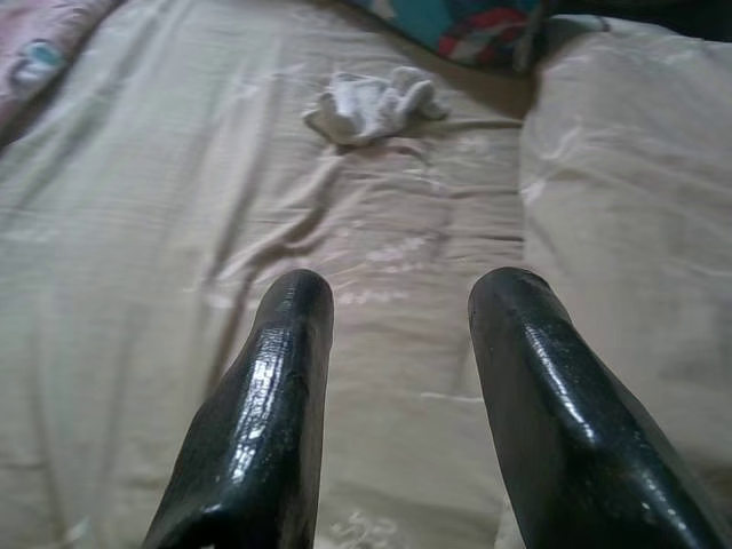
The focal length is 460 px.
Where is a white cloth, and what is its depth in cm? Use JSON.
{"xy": [371, 104], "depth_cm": 63.3}
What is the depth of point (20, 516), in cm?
31.1
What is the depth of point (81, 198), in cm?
51.2
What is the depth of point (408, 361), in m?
0.40
